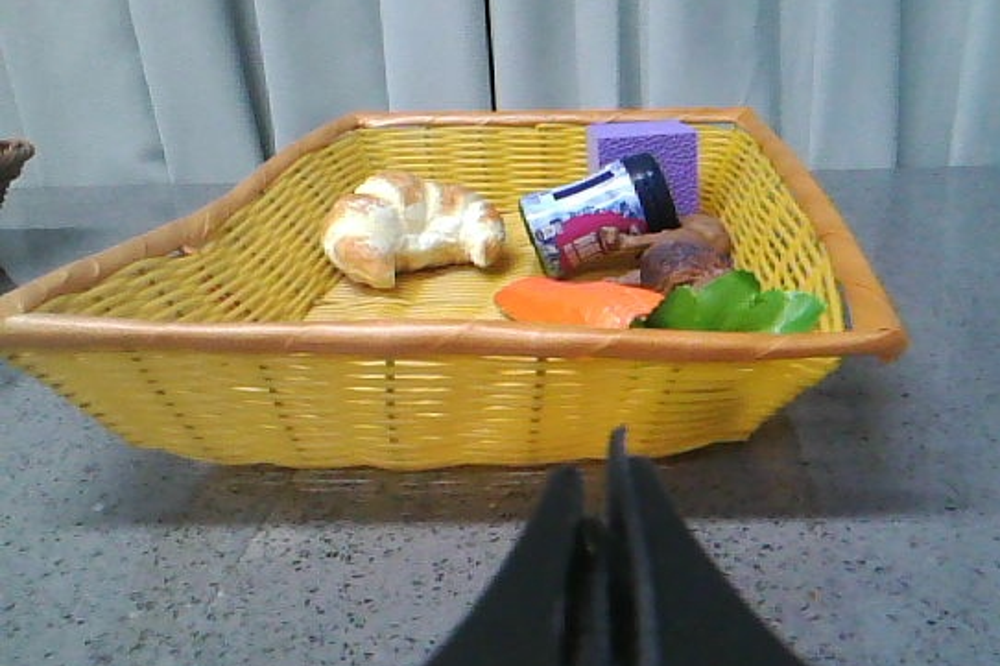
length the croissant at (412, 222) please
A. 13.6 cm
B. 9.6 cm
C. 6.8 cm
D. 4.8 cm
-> B
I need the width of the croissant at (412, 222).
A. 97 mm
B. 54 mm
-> B
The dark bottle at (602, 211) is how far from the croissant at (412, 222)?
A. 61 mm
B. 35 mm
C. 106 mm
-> C
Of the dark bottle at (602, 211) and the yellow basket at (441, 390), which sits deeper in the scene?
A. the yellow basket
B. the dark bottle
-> B
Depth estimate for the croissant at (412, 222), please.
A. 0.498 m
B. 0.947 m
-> A
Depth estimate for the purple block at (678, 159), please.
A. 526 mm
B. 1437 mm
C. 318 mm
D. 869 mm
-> A
